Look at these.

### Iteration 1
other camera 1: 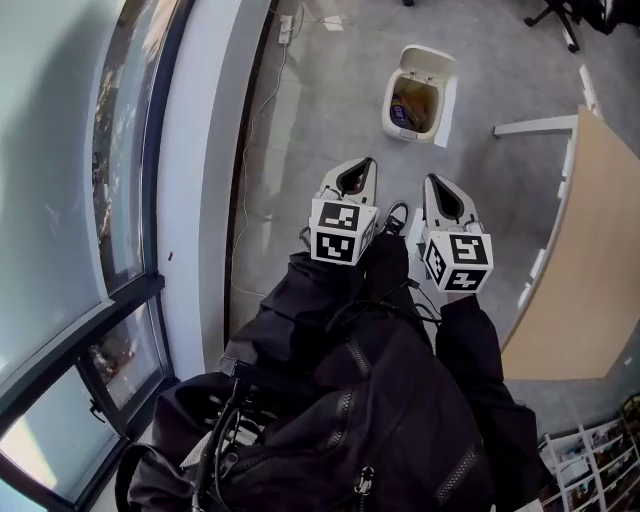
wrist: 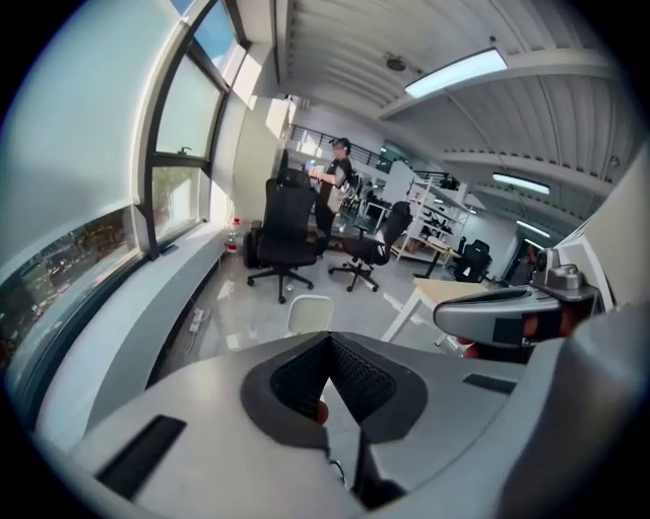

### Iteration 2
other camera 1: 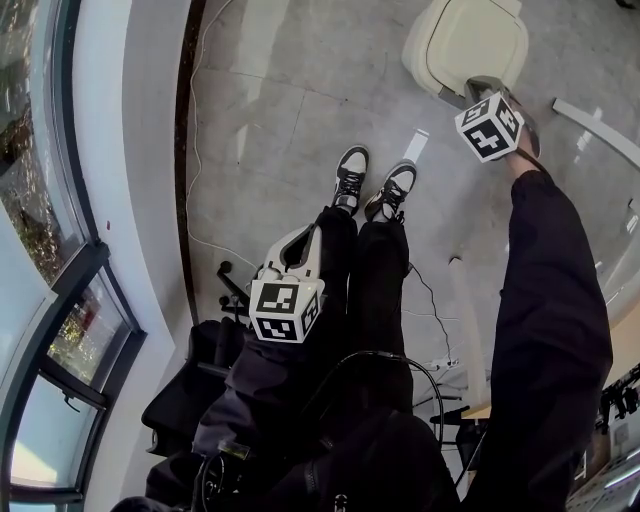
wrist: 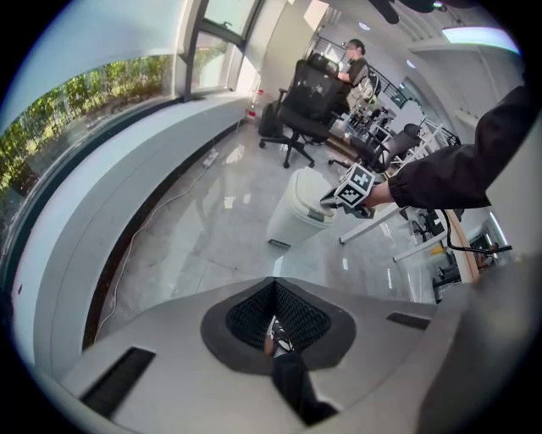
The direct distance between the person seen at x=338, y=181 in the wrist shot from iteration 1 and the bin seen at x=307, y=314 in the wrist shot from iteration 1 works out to 1.60m.
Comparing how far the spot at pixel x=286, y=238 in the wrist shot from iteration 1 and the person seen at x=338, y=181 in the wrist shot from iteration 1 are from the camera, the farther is the person seen at x=338, y=181 in the wrist shot from iteration 1.
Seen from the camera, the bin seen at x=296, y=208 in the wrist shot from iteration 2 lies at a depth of 0.44m.
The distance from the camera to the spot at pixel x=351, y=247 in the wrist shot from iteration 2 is 0.95m.
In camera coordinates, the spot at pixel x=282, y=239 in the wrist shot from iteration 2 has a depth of 0.64m.
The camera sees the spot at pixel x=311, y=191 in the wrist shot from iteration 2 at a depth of 0.48m.
